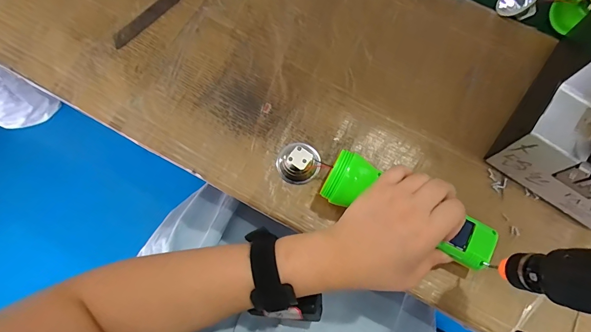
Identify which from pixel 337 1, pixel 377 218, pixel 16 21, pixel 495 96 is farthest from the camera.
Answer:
pixel 16 21

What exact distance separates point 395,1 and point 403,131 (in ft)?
0.536

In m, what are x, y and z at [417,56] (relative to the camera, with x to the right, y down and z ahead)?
(0.141, -0.125, 0.401)

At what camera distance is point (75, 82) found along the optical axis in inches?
15.64

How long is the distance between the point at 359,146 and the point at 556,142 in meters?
0.171

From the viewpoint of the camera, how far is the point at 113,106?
0.381m

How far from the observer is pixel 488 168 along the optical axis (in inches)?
13.91

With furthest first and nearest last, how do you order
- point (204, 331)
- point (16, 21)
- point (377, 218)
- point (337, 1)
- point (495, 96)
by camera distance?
1. point (16, 21)
2. point (337, 1)
3. point (495, 96)
4. point (204, 331)
5. point (377, 218)

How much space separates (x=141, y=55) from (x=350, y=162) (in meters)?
0.268

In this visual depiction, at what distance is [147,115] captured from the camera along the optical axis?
37.9cm

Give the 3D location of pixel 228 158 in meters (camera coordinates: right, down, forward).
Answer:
(-0.069, -0.008, 0.364)

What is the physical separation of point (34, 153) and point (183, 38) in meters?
1.072

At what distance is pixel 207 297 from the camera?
286mm

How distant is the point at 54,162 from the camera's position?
4.038 feet

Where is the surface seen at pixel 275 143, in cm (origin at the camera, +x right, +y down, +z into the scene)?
(-2.0, -2.3, 36.8)

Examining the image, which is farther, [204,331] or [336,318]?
[336,318]

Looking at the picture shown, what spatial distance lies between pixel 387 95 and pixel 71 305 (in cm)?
35.0

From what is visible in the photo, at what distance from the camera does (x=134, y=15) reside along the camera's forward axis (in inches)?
16.29

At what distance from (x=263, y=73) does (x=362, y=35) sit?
123mm

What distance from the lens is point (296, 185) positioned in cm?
35.3

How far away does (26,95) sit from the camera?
1.042 metres

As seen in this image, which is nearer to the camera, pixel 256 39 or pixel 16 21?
pixel 256 39

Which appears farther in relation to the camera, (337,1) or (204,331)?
(337,1)
